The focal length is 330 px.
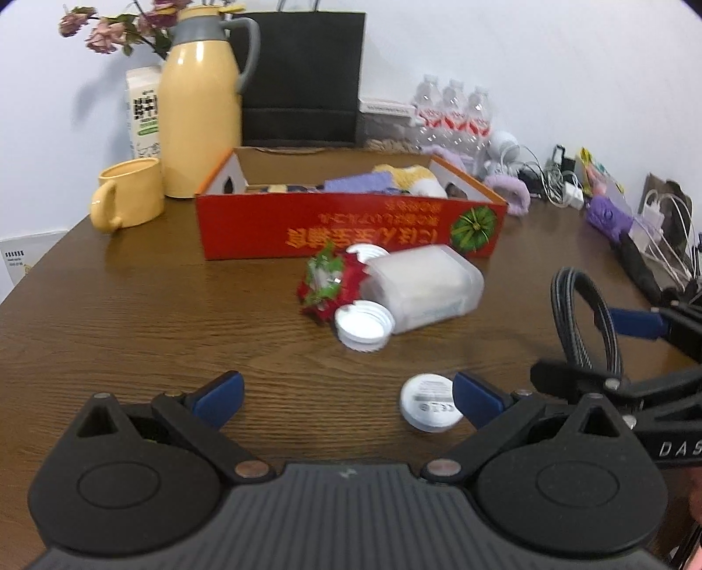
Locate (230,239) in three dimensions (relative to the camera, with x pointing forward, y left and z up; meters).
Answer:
(0.299, 0.115, 0.052)

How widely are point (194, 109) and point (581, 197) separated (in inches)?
33.43

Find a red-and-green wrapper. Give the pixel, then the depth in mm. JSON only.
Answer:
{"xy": [329, 282], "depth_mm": 238}

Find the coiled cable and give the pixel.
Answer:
(588, 324)

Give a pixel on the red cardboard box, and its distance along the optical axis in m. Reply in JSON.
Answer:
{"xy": [351, 227], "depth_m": 0.313}

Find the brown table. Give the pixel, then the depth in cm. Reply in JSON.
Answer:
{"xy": [132, 315], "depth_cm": 23.4}

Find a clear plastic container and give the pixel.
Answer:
(428, 286)

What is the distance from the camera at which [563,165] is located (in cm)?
68.7

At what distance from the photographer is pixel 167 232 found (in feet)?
1.175

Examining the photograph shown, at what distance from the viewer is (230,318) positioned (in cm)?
24.6

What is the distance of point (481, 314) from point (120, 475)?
0.282 m

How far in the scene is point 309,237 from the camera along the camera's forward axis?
313mm

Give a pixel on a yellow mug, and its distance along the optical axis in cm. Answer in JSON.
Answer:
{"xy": [127, 197], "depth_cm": 34.4}

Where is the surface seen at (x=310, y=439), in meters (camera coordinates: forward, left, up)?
(0.170, 0.022, -0.082)

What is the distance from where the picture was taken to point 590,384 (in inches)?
4.50

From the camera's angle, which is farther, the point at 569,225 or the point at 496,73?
the point at 496,73

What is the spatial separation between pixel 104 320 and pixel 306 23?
566mm

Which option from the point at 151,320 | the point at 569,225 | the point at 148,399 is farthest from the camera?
the point at 569,225

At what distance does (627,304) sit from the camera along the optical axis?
31.7cm

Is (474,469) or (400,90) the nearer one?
(474,469)

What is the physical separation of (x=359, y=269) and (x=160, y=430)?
7.41 inches

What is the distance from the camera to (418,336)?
24.7 centimetres

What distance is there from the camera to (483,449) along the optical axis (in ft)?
0.213
